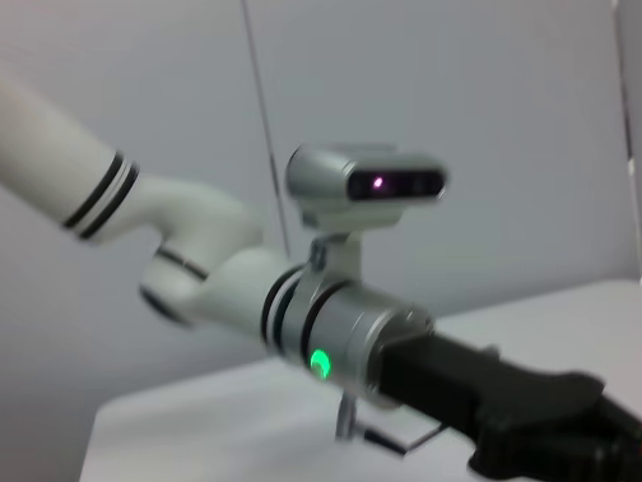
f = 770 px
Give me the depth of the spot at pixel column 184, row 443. Around 67.5 centimetres.
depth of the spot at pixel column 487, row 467 Maybe 36.7 centimetres.
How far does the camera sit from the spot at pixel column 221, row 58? About 85.2 centimetres from the camera.
